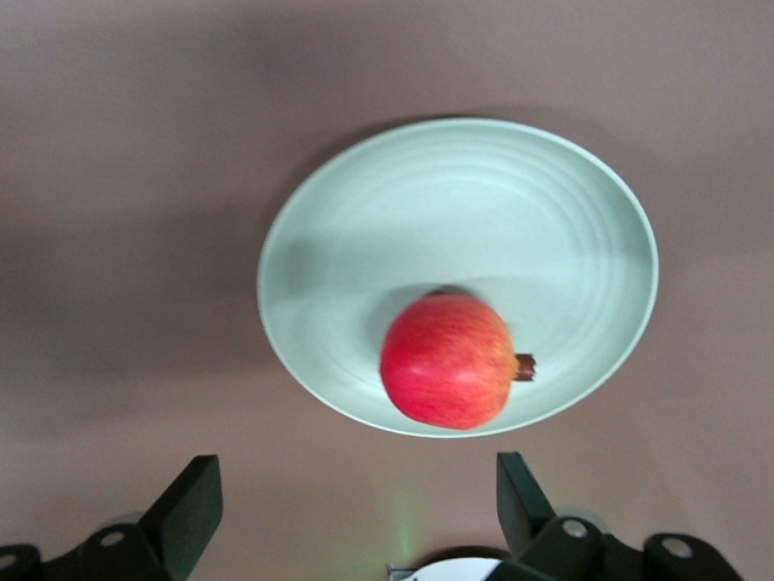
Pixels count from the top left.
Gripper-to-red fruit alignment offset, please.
4.1 centimeters right, then 1.2 centimeters up

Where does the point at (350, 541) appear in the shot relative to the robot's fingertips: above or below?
below

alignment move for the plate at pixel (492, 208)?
6.8 centimeters right, then 9.4 centimeters up

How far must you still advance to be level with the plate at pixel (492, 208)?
10.3 centimeters

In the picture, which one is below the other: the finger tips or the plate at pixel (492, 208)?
the finger tips

